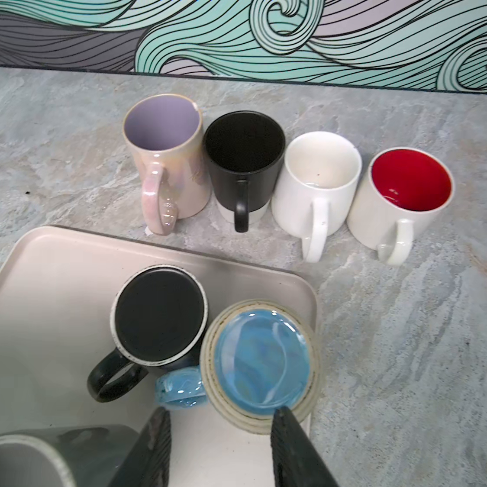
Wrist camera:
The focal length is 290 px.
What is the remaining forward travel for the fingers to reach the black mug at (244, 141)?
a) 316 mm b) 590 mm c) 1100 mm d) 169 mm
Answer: a)
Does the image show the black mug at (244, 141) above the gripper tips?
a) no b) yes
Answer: b)
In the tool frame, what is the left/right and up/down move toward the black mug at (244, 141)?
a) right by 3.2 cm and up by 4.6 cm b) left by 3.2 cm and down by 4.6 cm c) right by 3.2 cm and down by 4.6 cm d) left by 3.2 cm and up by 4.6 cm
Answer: a)
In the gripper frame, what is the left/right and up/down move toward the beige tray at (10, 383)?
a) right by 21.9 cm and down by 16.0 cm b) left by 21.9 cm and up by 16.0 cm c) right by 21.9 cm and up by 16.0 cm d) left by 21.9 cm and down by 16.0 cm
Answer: d)
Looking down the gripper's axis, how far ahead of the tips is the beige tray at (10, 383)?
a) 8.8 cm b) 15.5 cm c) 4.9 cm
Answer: b)
